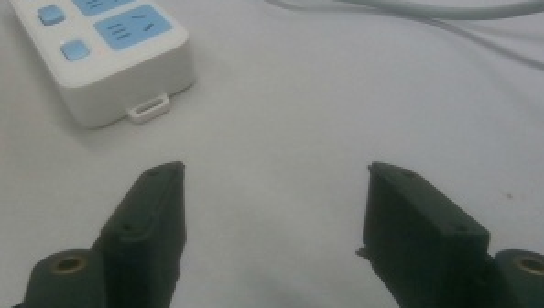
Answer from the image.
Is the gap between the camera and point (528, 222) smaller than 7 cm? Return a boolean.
false
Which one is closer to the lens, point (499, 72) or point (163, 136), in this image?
point (163, 136)
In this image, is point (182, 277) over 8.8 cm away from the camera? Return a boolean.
true
